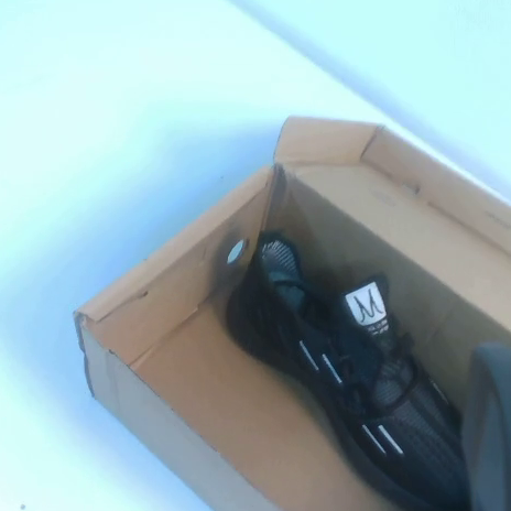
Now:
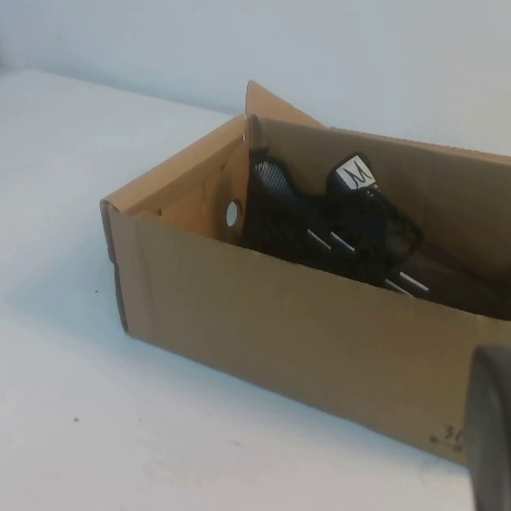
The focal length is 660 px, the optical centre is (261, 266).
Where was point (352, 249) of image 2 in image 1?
[340, 381]
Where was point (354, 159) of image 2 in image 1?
[369, 286]
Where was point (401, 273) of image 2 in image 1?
[380, 427]
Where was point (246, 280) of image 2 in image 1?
[205, 461]
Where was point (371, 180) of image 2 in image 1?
[381, 314]
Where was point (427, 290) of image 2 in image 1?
[401, 453]
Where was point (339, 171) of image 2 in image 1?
[349, 298]
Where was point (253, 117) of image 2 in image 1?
[280, 168]
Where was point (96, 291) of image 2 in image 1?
hidden
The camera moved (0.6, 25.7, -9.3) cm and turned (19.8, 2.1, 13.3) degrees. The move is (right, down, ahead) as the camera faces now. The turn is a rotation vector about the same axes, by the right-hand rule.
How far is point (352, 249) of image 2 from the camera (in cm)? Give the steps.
In image 1: (340, 381)
Lens distortion: small
Without the rotation = (340, 381) rotated by (-19.8, -2.1, -13.3) degrees = (380, 616)
Shift in y = 616 − 249 = 367 px
Pixels from centre = 616 − 266 = 350 px
Depth = (focal length × move down − pixels from centre × move ahead) ÷ shift = (660 × 25.7 − 350 × (-9.3)) ÷ 367 = (16962 − (-3255)) ÷ 367 = 20217 ÷ 367 = 55.1 cm
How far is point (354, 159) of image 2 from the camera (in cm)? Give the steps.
In image 1: (369, 286)
Lens distortion: small
Without the rotation = (369, 286) rotated by (-19.8, -2.1, -13.3) degrees = (380, 498)
Shift in y = 498 − 159 = 339 px
Pixels from centre = 498 − 266 = 232 px
Depth = (focal length × move down − pixels from centre × move ahead) ÷ shift = (660 × 25.7 − 232 × (-9.3)) ÷ 339 = (16962 − (-2157.6)) ÷ 339 = 19119.6 ÷ 339 = 56.4 cm
